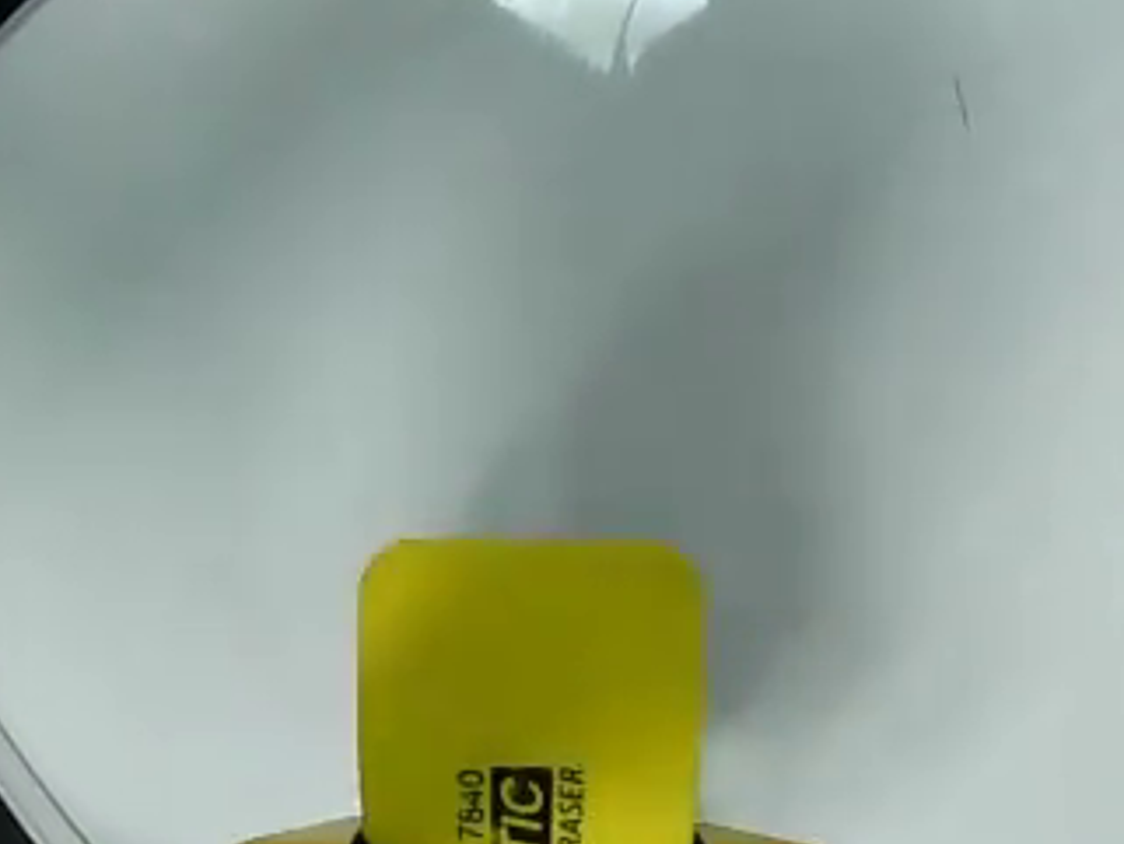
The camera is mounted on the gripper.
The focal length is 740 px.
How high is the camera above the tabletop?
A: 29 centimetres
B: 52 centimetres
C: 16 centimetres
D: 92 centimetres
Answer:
C
